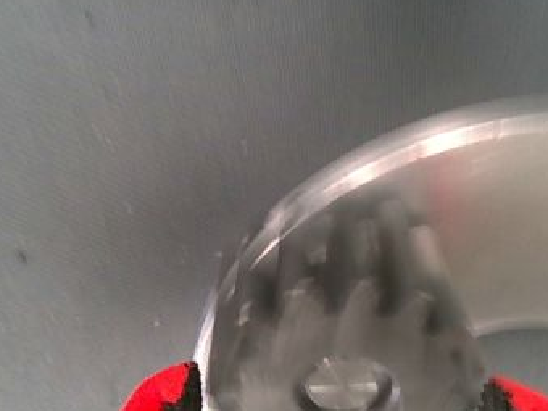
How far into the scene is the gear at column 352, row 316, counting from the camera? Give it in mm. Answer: 114
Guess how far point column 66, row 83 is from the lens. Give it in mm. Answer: 102
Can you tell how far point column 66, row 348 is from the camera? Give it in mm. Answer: 132
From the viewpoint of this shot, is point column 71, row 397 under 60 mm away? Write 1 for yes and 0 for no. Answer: 0
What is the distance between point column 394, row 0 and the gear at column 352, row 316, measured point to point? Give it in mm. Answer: 54
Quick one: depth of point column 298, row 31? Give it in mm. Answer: 98
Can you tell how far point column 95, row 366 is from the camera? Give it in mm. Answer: 134
